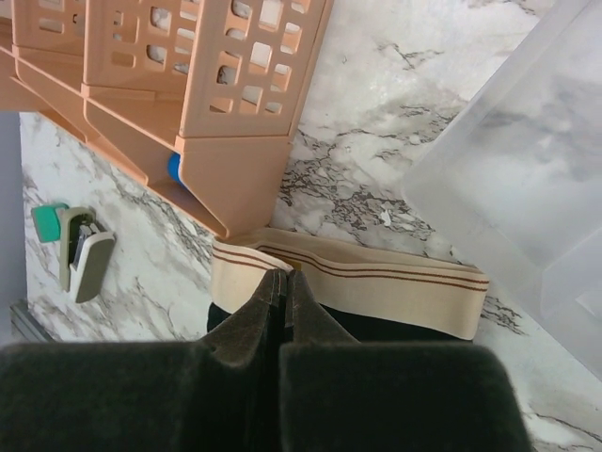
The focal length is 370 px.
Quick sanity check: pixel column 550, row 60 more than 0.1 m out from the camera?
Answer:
yep
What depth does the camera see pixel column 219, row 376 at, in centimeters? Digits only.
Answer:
4.4
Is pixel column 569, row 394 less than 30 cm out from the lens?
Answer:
yep
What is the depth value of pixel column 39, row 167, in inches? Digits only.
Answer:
17.3
